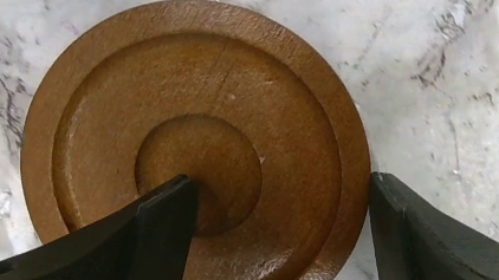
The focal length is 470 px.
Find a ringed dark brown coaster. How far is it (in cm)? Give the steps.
Position in the image: (200, 90)
Endpoints: (58, 59), (343, 261)
Apparent span = √((343 − 58)² + (261 − 59)²) = 349 px
Actual span ≈ 10.9 cm
Depth = focal length × actual span / apparent span = 470 × 10.9 / 349 = 14.7 cm
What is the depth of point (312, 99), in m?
0.142
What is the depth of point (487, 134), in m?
0.153
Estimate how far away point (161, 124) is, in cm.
14.5
